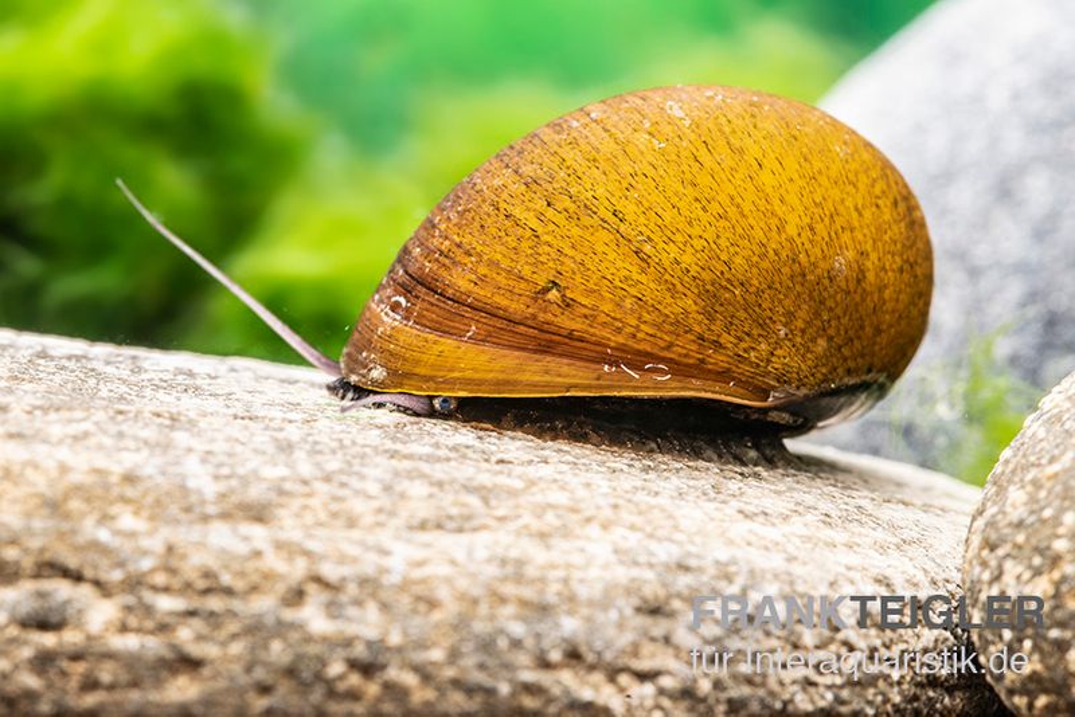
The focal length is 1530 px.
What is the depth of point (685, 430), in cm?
6.7
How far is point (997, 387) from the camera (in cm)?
9.1
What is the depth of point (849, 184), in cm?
6.6
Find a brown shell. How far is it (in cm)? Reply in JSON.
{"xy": [660, 263], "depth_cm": 6.2}
